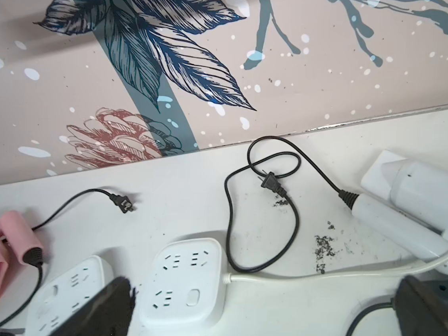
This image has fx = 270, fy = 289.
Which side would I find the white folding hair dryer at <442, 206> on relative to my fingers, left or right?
Right
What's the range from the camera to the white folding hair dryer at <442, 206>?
About 29.7 cm
